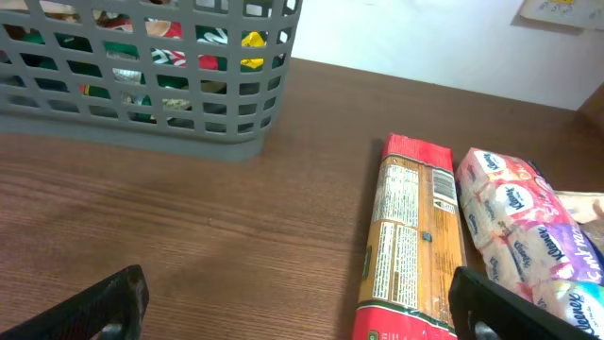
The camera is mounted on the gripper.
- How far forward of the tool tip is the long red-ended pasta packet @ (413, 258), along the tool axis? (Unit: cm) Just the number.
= 12.4
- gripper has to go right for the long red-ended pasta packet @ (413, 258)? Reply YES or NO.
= YES
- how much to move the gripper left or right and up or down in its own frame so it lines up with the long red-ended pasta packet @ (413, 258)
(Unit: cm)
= right 9.2; down 9.8
